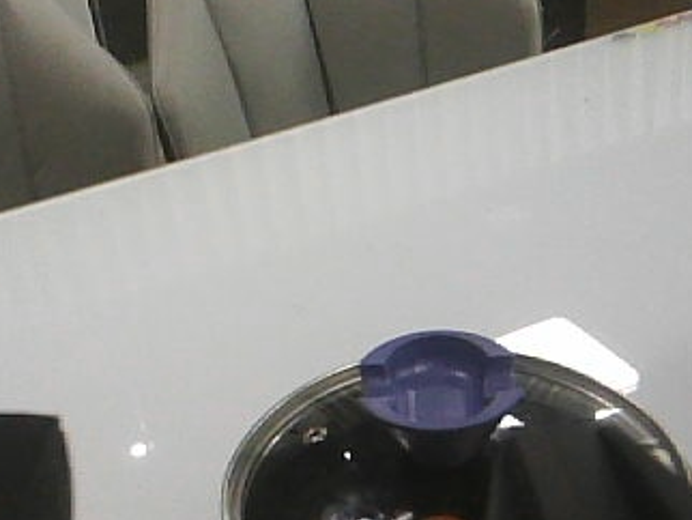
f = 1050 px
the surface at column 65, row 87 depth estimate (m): 1.101
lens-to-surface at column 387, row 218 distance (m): 0.801
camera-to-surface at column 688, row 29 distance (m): 1.099
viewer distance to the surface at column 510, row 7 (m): 1.245
